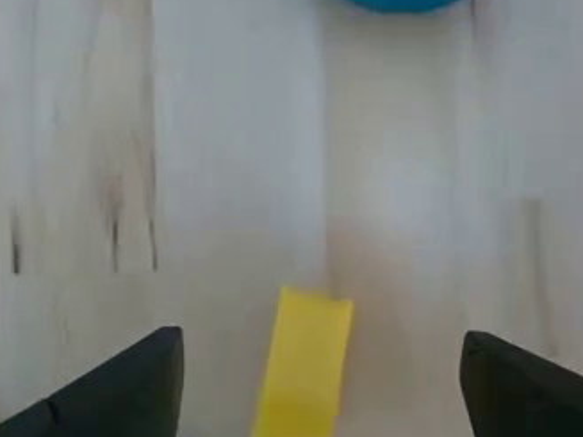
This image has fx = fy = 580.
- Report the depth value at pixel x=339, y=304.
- about 135mm
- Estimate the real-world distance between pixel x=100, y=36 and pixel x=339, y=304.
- about 93mm
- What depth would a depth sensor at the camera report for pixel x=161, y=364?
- about 88mm
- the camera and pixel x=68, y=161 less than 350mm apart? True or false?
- true
